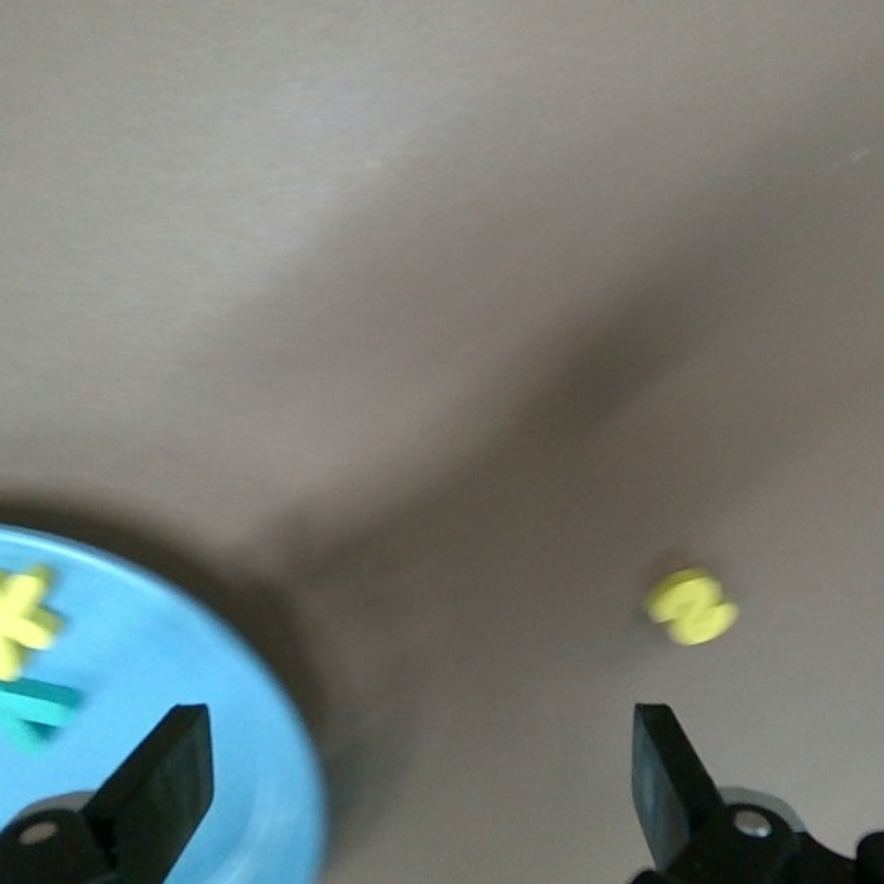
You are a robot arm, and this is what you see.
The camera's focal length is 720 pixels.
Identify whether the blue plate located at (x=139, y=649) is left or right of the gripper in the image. Left.
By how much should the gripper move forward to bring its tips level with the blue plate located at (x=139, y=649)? Approx. 5.4 cm.
